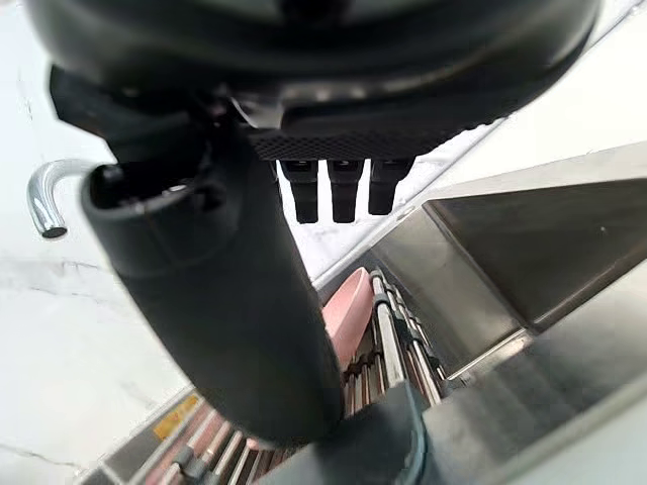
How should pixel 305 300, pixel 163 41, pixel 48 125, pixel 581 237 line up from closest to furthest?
pixel 163 41
pixel 305 300
pixel 581 237
pixel 48 125

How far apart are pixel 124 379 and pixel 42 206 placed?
470 mm

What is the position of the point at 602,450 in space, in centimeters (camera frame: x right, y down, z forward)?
(3.8, 2.8, 4.1)

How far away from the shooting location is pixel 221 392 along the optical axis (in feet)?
0.21

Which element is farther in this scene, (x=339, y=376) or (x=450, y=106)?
(x=339, y=376)

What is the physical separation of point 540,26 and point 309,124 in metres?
0.04

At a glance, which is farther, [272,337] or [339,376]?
[339,376]

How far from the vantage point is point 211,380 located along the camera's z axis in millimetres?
62

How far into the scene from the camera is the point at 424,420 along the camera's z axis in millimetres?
66

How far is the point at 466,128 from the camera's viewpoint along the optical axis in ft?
0.21

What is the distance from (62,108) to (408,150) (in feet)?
0.24

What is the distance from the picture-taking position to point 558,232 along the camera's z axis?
6.76 inches

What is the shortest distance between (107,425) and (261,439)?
785mm

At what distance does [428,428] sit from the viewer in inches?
2.49

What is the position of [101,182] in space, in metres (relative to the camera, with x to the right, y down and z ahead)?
(-0.037, -0.010, 0.050)

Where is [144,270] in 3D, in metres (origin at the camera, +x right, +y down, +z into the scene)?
(-0.030, 0.004, 0.049)

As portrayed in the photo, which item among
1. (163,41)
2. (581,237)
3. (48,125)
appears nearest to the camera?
(163,41)

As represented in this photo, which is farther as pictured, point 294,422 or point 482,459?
point 294,422

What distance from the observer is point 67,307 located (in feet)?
1.93

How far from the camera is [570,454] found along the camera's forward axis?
4.3 cm

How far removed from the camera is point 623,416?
4.2 cm

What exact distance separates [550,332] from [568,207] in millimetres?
115

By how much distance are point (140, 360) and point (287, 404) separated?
0.67 metres
